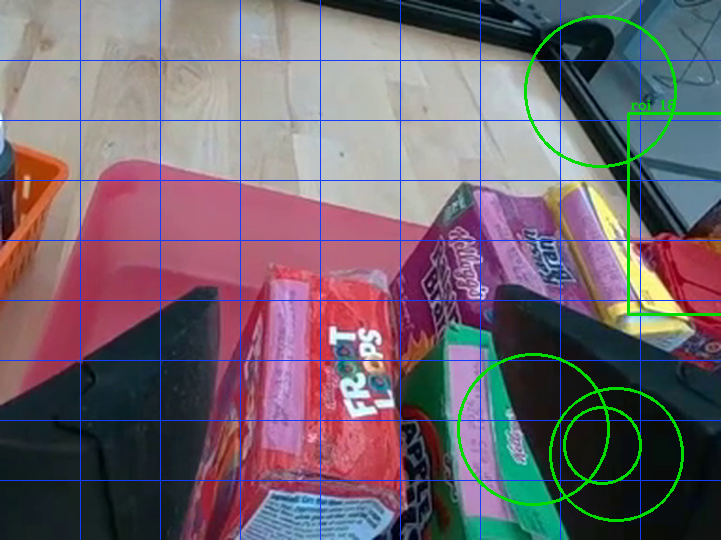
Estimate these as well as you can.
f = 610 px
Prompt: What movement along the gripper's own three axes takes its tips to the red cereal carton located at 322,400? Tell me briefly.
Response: I'd say 4 mm left, 54 mm down and 42 mm forward.

